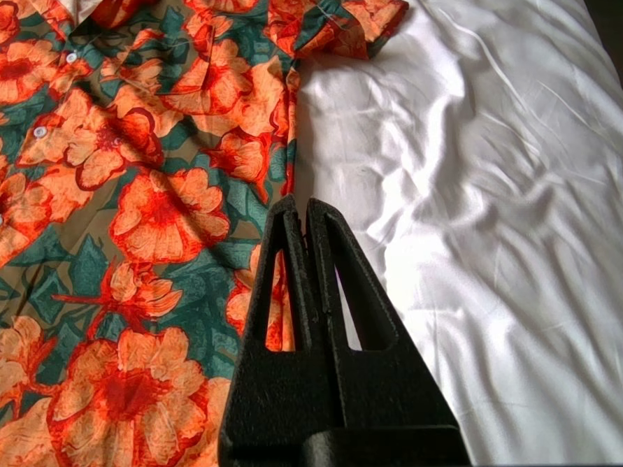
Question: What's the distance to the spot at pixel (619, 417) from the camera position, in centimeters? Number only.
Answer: 29.9

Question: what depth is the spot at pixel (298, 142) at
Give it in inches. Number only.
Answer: 16.1

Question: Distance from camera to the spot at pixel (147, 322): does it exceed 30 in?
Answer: No

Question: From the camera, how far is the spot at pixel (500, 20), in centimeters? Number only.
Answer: 50.6

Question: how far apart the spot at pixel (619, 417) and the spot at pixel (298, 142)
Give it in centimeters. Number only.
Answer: 30.5

